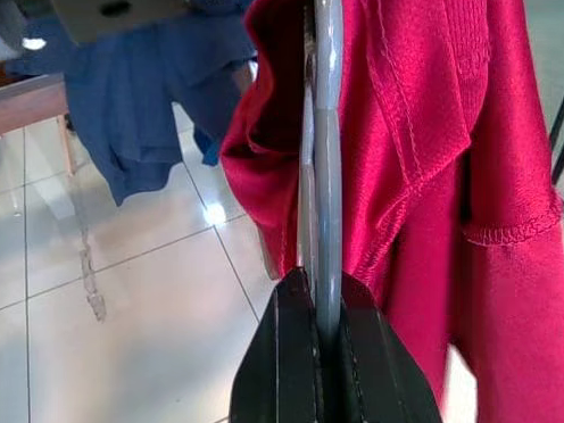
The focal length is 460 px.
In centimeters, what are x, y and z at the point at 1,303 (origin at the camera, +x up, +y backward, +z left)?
(-23.8, -117.6, 73.0)

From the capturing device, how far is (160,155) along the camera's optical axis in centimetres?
75.6

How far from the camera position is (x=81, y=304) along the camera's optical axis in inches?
44.50

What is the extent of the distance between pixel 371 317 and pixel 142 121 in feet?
2.210

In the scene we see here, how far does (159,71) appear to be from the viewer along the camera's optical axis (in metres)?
0.684

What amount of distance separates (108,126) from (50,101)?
0.272 feet

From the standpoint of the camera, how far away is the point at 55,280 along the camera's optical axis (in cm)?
119.6

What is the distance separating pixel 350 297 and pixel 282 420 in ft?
0.091

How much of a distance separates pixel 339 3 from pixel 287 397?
6.4 centimetres

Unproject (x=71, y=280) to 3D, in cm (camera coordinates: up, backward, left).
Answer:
(-18.0, -118.7, 55.3)

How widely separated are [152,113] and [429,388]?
2.279 ft

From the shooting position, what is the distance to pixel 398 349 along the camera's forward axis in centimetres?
7.5

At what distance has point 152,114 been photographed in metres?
0.705

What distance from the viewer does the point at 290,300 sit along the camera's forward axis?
82 mm

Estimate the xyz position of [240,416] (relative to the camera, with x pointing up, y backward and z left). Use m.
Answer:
(-0.029, -0.064, 0.006)

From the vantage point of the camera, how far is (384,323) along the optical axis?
79 millimetres

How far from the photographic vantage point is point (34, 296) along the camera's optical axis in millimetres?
1169

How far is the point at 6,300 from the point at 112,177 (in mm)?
682
